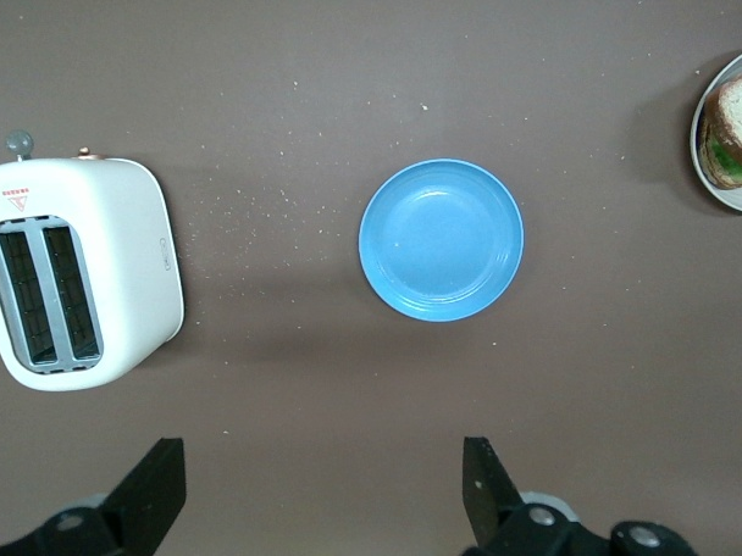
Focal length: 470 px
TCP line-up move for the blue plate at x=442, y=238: right by 4.6 inches and up by 2.5 inches
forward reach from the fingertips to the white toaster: 10.5 inches
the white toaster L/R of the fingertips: left
